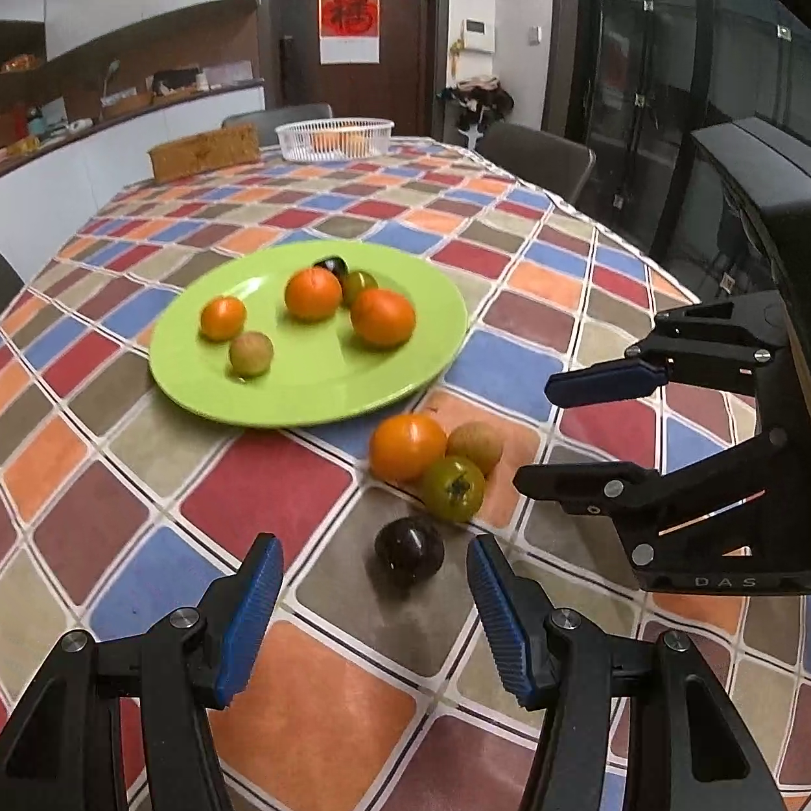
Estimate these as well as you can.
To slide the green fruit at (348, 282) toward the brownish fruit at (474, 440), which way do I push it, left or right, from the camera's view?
right

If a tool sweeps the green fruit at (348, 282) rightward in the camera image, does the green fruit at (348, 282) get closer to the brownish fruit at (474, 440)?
yes

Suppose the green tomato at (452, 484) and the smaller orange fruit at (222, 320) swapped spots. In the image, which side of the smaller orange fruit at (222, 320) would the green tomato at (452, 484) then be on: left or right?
left

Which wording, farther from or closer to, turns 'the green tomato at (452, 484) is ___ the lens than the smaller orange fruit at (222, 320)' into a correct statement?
closer to

